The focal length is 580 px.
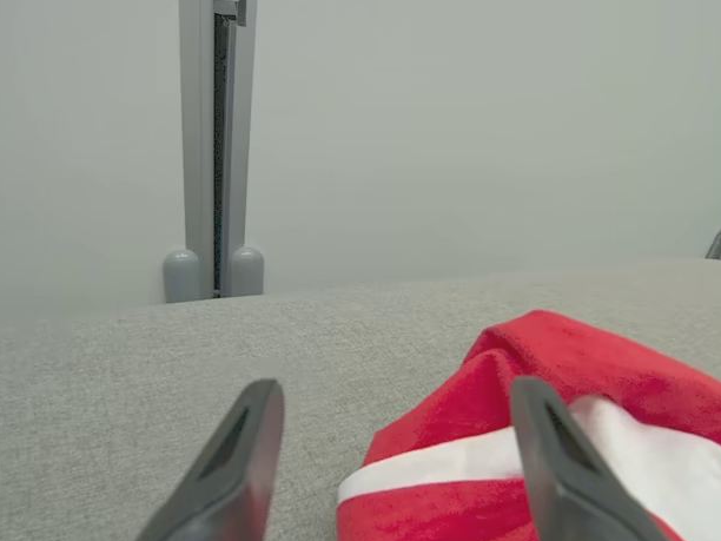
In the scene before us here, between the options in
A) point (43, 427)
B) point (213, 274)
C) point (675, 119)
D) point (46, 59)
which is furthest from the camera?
point (675, 119)

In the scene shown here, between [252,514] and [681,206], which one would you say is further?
[681,206]

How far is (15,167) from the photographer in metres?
0.551

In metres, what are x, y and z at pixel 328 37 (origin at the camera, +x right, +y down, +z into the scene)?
(-0.033, -0.233, 0.609)

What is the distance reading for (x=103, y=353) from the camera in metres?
0.292

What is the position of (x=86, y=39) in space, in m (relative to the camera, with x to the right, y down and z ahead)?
(-0.232, -0.195, 0.525)

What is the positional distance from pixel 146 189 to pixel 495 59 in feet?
1.374

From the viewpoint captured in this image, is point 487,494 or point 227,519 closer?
point 227,519

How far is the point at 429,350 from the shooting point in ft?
1.049

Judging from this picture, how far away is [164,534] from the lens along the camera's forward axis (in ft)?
0.234

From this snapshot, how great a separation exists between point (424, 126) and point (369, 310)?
40.1 centimetres

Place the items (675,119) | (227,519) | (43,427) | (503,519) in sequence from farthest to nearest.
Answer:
(675,119) → (43,427) → (503,519) → (227,519)

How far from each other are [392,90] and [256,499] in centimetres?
63.2

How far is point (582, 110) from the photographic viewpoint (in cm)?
79.9

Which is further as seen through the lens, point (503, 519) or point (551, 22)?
point (551, 22)

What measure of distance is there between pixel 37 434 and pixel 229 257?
0.469m

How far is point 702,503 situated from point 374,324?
22.4 cm

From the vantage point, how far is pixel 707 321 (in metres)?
0.420

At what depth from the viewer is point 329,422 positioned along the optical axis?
0.828 ft

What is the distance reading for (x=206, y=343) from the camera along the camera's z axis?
0.308m

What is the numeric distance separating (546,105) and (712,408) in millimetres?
678

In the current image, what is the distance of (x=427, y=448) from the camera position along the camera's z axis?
0.188 metres

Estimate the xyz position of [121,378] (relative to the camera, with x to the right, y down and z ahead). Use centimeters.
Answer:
(-10.8, 5.0, 27.2)
